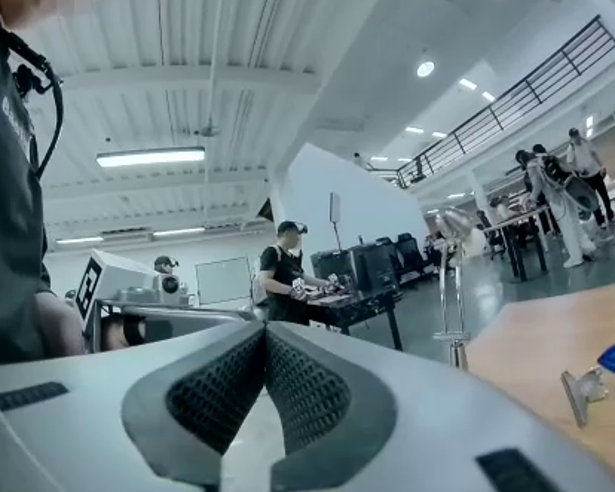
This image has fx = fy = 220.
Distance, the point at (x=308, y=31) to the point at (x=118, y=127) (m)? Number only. 2.10
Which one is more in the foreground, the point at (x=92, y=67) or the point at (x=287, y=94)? point at (x=92, y=67)
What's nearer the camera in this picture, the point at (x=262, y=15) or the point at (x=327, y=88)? point at (x=262, y=15)
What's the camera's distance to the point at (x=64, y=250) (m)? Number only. 3.18
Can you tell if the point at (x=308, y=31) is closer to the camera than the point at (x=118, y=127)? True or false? true
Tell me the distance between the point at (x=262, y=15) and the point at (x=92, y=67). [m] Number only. 1.42
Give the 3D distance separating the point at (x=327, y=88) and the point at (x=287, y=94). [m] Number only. 0.48
